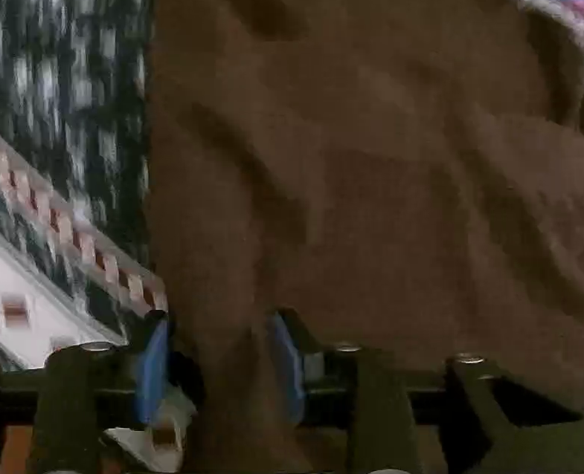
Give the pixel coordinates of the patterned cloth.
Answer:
(26, 42)

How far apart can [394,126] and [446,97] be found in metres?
0.054

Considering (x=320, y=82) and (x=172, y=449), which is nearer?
(x=172, y=449)

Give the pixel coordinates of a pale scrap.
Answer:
[155, 437]

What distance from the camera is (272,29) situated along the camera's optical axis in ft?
0.817

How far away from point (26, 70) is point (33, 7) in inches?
1.37

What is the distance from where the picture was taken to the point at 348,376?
97mm

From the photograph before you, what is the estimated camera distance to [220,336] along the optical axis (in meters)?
0.173

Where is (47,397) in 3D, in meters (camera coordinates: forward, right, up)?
(0.078, -0.037, -0.026)

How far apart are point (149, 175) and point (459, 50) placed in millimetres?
227

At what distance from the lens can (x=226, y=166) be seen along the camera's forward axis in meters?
0.204

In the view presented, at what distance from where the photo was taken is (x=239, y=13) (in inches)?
9.77

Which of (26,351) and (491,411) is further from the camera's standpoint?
(26,351)

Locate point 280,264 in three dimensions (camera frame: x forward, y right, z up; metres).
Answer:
(0.203, -0.004, -0.010)

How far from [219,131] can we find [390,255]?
0.283ft

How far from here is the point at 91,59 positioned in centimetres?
20.8

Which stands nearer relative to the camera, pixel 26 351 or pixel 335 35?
pixel 26 351

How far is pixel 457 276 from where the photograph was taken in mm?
237

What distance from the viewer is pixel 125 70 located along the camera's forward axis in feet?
0.703
